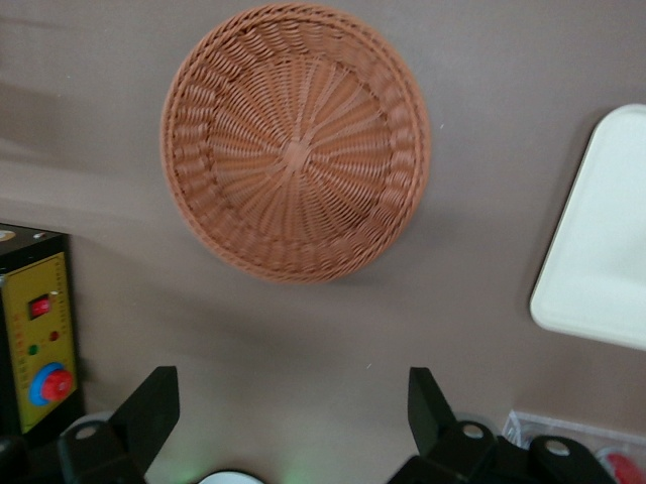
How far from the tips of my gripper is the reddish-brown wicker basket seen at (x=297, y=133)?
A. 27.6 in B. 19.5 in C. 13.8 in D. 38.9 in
C.
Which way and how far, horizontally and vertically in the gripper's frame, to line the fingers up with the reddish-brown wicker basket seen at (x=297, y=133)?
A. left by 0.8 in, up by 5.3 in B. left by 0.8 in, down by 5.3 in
A.
